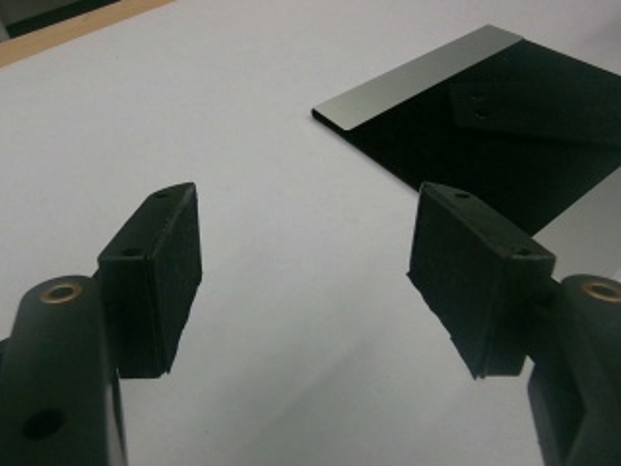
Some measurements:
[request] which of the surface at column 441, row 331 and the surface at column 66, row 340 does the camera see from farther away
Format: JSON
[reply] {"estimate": "surface at column 441, row 331"}
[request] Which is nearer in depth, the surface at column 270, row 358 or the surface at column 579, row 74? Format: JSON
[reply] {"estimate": "surface at column 270, row 358"}
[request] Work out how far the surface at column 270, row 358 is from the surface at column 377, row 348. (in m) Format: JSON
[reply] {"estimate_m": 0.039}
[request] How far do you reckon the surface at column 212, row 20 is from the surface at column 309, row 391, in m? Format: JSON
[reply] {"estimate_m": 0.315}
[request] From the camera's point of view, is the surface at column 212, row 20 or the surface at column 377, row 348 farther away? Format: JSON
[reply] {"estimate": "surface at column 212, row 20"}
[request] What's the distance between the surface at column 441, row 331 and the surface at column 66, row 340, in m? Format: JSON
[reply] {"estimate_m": 0.132}
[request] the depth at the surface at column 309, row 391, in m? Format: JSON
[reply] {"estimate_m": 0.144}
